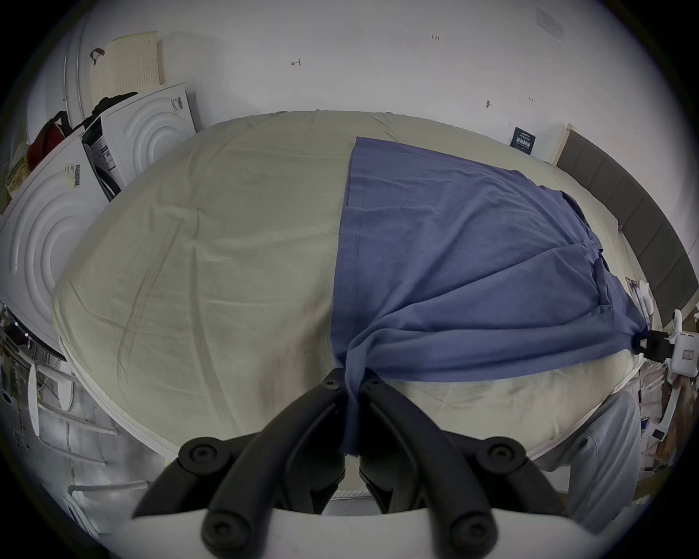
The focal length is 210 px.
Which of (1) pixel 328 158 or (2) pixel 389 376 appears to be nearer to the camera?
(2) pixel 389 376

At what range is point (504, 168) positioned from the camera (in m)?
0.403

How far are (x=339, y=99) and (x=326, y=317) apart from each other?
108.4cm

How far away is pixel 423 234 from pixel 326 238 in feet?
0.346

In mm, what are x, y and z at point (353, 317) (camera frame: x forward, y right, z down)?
(160, 3, 29)

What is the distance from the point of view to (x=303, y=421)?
0.061 meters

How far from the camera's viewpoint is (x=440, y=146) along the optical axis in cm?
42.8

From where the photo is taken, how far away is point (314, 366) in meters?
0.140

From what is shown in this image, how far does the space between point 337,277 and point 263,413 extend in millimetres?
126

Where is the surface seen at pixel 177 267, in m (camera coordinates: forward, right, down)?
(0.187, -0.201, -0.015)

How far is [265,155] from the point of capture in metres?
0.342

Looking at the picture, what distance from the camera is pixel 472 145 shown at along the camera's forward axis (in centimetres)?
50.0

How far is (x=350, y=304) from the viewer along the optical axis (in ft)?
0.550

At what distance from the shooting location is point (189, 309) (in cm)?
15.9

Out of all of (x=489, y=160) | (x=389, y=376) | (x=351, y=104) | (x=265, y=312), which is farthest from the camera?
(x=351, y=104)

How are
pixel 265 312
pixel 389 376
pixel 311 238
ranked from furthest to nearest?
pixel 311 238 > pixel 265 312 > pixel 389 376

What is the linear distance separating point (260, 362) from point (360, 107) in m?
1.116

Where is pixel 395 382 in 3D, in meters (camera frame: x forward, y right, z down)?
(0.140, 0.034, 0.076)

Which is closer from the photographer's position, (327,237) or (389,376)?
(389,376)

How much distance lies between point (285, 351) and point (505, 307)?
0.206 meters

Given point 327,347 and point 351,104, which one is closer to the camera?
point 327,347

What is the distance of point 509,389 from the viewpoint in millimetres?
133

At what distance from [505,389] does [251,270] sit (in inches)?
10.37
